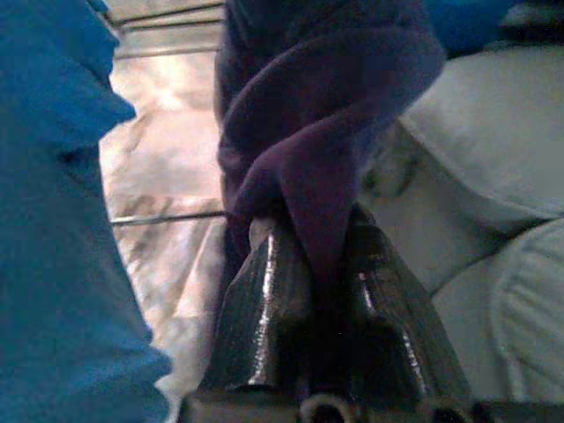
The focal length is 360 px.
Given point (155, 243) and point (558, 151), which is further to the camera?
point (155, 243)

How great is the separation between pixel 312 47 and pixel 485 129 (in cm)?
27.9

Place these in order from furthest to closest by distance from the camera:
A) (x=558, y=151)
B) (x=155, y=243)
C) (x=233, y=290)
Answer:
(x=155, y=243), (x=558, y=151), (x=233, y=290)

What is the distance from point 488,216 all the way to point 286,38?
266 millimetres

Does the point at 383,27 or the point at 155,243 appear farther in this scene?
the point at 155,243

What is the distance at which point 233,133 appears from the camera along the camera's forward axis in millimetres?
100

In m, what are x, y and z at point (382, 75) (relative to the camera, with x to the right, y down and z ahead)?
(0.021, -0.027, 0.073)

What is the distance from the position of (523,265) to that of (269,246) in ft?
0.840

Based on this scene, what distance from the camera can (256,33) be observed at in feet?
0.296

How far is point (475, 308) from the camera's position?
0.288 metres

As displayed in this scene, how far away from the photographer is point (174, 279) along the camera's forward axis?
83.8cm

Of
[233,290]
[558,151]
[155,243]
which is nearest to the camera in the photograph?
[233,290]

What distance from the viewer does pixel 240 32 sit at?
0.096 meters

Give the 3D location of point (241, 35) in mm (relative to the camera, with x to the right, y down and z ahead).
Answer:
(-11, -46, 96)

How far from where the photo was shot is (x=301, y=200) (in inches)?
2.60

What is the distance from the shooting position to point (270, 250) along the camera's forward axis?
0.205 feet

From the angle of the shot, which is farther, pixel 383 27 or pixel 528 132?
pixel 528 132

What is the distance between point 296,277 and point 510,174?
28.4 cm

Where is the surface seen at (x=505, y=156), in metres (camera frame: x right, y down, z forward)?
(0.180, -0.040, 0.285)

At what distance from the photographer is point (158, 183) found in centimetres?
92.8

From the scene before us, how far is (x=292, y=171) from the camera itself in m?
0.067

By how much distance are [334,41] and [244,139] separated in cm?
3.5
